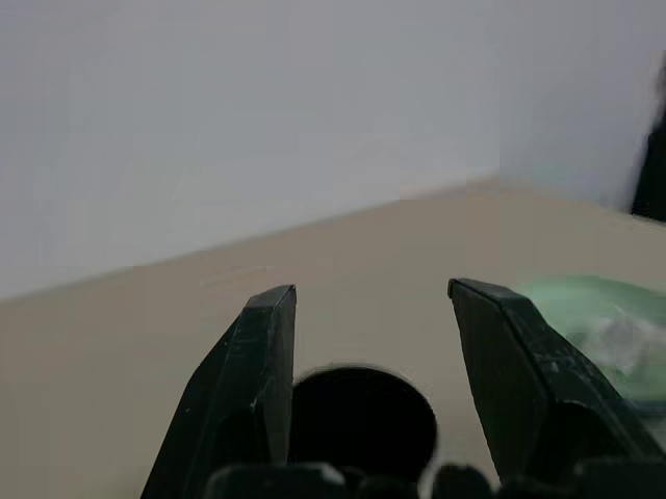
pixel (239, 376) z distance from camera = 6.5 cm
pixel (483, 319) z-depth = 8.4 cm
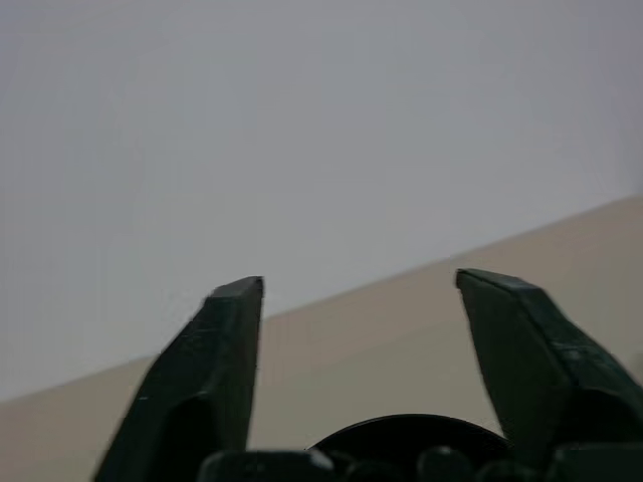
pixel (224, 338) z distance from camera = 6.7 cm
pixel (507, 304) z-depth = 7.6 cm
